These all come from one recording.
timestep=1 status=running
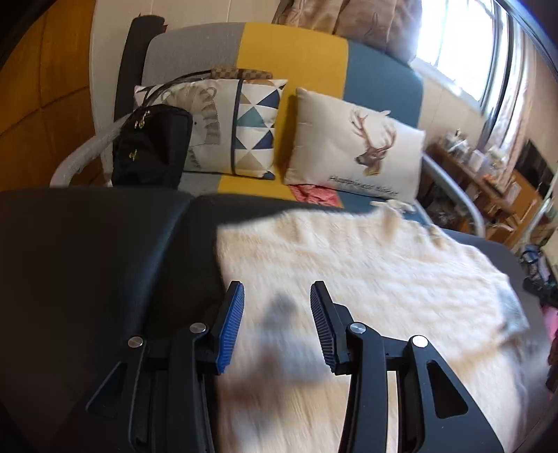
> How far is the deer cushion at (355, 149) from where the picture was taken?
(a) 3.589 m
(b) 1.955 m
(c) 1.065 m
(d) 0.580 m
d
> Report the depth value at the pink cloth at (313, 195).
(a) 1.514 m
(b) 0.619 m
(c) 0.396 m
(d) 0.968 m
b
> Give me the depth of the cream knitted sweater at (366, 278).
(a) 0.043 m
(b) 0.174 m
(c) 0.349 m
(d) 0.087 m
b
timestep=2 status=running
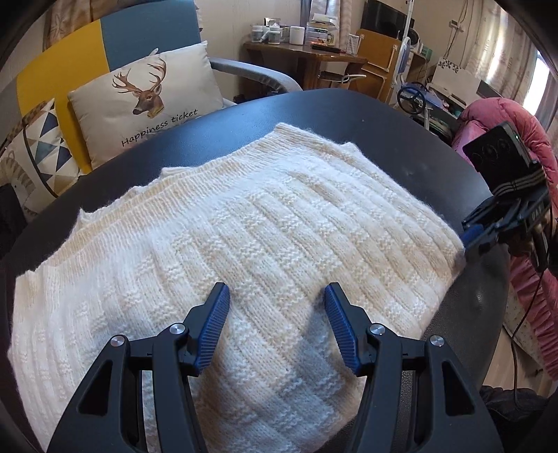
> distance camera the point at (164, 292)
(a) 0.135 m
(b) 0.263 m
a
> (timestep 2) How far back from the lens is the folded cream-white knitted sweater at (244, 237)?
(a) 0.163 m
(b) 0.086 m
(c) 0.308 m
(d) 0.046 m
a
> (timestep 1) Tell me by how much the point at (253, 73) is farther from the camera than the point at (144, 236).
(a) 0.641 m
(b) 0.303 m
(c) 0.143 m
b
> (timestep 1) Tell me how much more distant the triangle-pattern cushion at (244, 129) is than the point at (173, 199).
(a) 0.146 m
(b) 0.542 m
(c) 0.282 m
c
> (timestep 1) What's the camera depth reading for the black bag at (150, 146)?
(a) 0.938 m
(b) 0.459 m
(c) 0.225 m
b
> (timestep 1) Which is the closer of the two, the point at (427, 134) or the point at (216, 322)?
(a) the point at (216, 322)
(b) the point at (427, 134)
a
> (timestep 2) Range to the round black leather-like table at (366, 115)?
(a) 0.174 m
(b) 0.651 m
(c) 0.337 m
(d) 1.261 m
c
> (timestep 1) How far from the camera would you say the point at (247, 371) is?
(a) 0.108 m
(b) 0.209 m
a
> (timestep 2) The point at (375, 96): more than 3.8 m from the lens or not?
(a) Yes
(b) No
b
